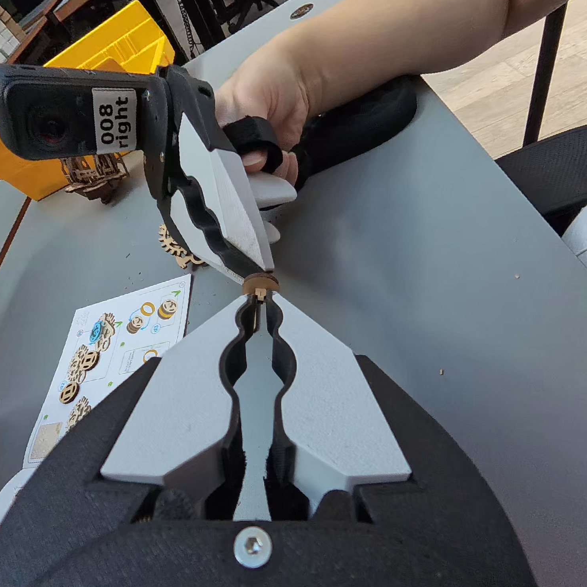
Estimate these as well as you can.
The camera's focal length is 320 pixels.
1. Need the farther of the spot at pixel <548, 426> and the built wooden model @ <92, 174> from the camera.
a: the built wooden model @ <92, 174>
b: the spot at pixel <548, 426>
a
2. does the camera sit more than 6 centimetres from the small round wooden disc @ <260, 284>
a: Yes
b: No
a
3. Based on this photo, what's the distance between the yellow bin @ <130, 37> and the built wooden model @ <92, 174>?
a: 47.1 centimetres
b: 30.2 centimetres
b
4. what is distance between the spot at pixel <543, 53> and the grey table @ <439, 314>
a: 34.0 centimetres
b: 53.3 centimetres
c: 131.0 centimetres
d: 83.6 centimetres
d
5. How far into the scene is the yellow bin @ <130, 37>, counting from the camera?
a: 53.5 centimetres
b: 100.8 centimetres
a
